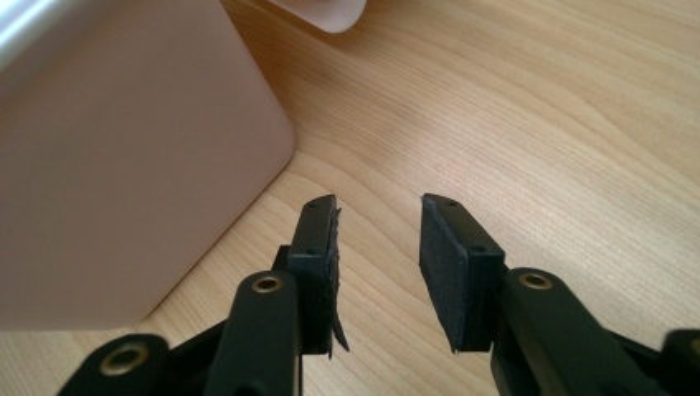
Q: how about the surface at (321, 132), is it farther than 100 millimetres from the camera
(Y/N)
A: Y
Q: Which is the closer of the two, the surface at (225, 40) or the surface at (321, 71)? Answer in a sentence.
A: Of the surface at (225, 40) and the surface at (321, 71), the camera is closer to the surface at (225, 40).
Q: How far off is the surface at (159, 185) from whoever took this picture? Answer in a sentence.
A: The camera's distance to the surface at (159, 185) comes out to 141 millimetres.
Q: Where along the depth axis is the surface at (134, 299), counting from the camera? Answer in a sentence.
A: The camera sees the surface at (134, 299) at a depth of 170 millimetres.
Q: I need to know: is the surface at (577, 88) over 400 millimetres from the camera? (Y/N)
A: N
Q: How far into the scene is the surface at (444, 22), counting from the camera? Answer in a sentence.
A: The surface at (444, 22) lies at roughly 224 millimetres from the camera.
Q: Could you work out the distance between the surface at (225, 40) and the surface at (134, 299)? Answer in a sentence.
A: Between the surface at (225, 40) and the surface at (134, 299), the distance is 127 millimetres.
